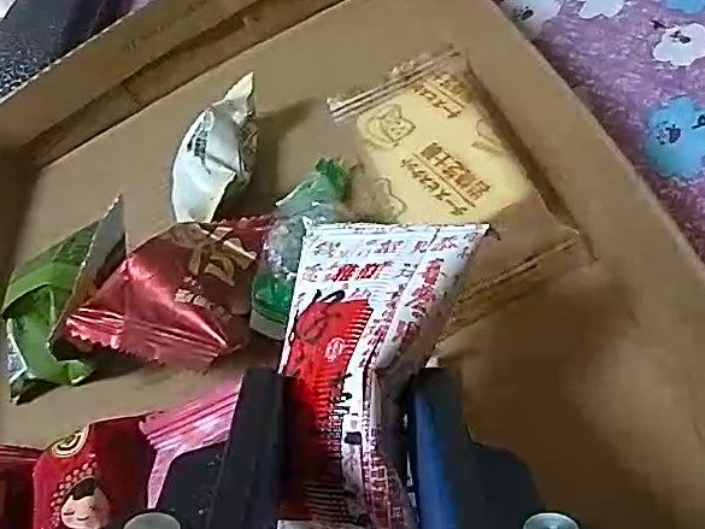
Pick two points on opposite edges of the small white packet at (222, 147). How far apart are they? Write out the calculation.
Actual size: about 2.4 cm
Opposite edges: (181, 141), (255, 153)
Size in the image = sqrt((255 - 181)^2 + (153 - 141)^2) = 75 px
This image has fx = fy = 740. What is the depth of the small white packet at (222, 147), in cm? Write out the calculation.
Distance from the camera = focal length * actual size / size in the image = 740 * 2.4 / 75 = 23.7 cm
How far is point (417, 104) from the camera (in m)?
0.218
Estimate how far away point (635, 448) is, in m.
0.132
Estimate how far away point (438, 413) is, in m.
0.105
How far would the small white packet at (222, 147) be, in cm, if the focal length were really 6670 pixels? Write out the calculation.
Distance from the camera = focal length * actual size / size in the image = 6670 * 2.4 / 75 = 213.4 cm
